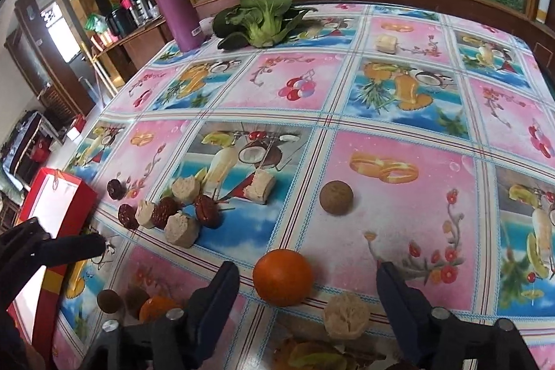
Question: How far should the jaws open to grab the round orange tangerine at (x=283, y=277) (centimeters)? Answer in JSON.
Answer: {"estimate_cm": 3.5}

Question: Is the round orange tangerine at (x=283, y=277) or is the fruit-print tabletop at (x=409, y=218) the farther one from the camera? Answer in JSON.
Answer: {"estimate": "fruit-print tabletop"}

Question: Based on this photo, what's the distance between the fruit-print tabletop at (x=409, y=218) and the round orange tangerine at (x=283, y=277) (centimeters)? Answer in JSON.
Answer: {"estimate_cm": 9.5}

